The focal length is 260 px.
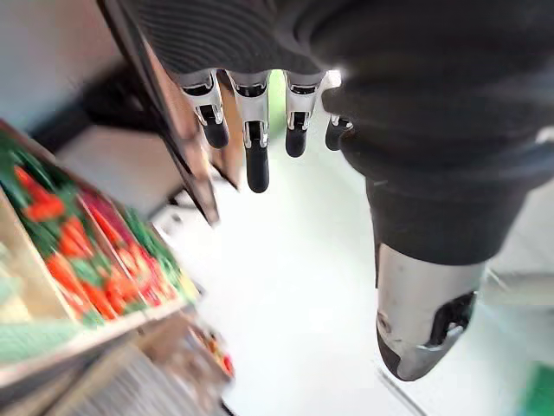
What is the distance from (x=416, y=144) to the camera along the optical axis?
0.060 metres

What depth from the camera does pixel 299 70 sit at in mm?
89

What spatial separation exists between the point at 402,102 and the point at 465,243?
1.71 inches

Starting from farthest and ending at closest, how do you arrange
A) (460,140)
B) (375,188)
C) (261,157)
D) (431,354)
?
(261,157)
(431,354)
(375,188)
(460,140)

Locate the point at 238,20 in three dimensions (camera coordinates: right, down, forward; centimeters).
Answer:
(-1.2, -5.1, 6.9)

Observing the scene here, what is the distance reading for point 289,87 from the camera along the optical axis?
13.3 centimetres

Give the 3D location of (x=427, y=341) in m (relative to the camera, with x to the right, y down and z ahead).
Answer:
(0.055, 0.049, 0.101)

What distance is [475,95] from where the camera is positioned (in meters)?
0.049

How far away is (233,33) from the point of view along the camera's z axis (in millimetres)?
72

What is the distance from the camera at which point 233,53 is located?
0.080 metres

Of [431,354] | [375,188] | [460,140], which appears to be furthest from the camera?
[431,354]

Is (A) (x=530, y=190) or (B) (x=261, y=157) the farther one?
(B) (x=261, y=157)

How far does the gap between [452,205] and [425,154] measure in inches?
0.63

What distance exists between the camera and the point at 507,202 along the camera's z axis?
64mm

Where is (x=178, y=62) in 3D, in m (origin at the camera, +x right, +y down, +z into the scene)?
(-0.035, -0.051, 0.087)

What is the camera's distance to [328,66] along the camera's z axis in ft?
0.208

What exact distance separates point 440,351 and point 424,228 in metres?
0.065

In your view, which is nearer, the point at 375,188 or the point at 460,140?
the point at 460,140

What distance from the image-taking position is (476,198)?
63mm

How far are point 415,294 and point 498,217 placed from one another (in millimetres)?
35

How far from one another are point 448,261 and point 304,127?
118mm

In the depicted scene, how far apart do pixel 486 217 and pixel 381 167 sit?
0.097 ft

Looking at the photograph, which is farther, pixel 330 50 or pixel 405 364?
pixel 405 364
